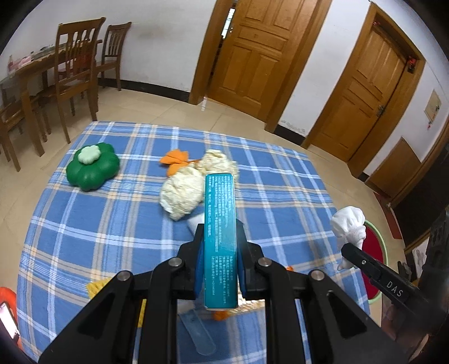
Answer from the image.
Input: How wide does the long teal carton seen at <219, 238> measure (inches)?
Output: 0.8
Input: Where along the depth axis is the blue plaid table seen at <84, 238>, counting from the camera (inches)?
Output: 6.1
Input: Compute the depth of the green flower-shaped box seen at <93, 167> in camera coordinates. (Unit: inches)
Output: 7.8
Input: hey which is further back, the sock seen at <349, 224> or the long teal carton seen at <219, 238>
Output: sock
